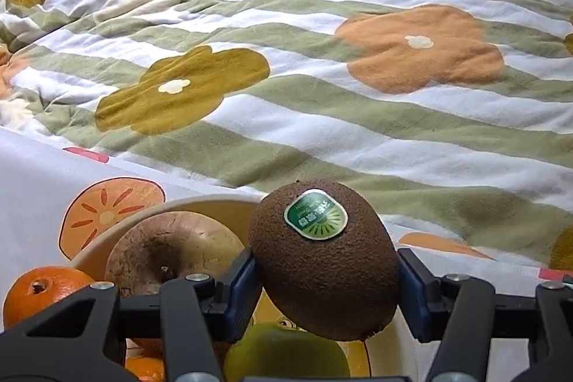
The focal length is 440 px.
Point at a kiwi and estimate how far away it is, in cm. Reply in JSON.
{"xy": [329, 273], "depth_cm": 11.8}
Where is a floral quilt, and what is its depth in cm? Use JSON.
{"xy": [492, 95], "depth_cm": 60.9}
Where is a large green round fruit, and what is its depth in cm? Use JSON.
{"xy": [270, 350], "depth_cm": 14.4}
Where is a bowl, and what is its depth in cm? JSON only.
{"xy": [387, 352], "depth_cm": 17.9}
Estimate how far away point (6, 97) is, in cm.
77.9
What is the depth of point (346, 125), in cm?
58.9
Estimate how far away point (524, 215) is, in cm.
45.3
